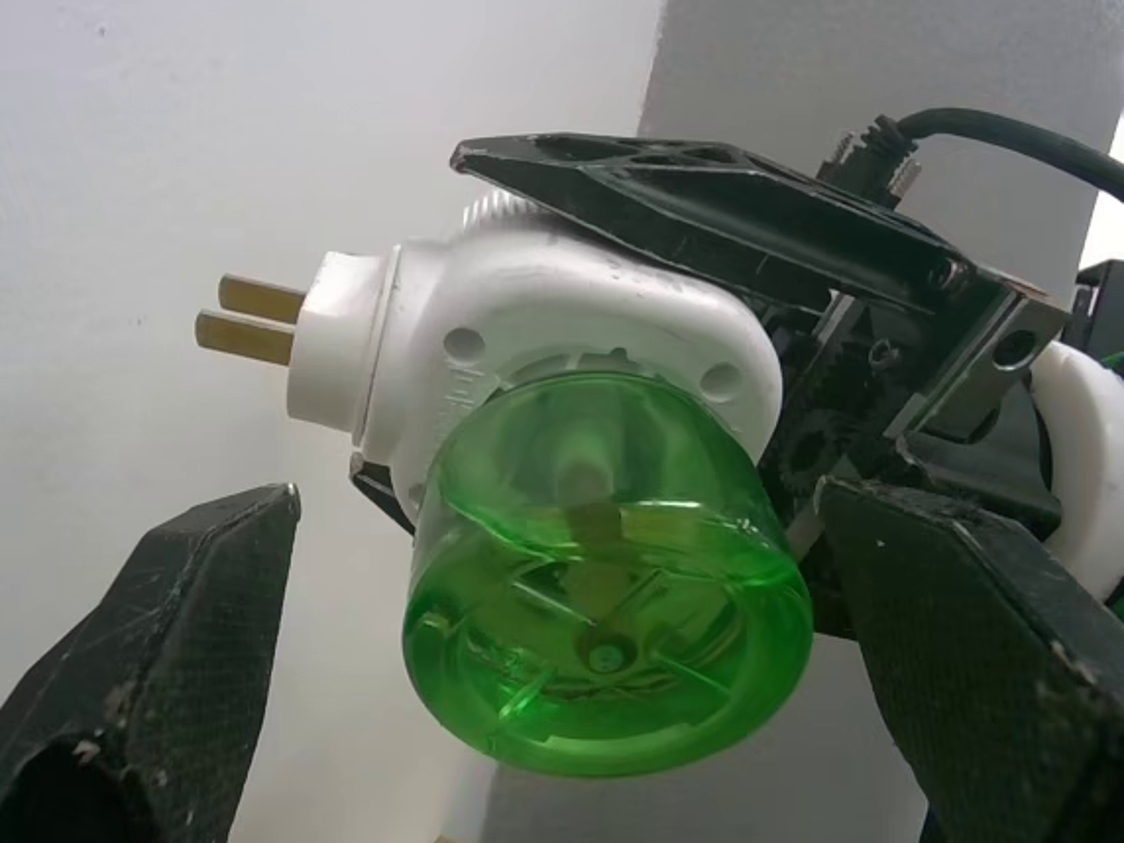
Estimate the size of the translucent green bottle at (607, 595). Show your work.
Physical size ≈ 4.8 cm
Opposite edges: (607, 374), (607, 775)
Size in the image = 775 - 374 = 401 px
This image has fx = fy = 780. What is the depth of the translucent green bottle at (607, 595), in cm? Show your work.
Distance = focal length × physical size / size in the image = 780 × 4.8 / 401 = 9.3 cm
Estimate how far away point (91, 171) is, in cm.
14.8
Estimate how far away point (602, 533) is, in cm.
8.3
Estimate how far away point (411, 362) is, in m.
0.100
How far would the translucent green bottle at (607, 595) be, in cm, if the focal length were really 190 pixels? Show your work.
Distance = focal length × physical size / size in the image = 190 × 4.8 / 401 = 2.3 cm
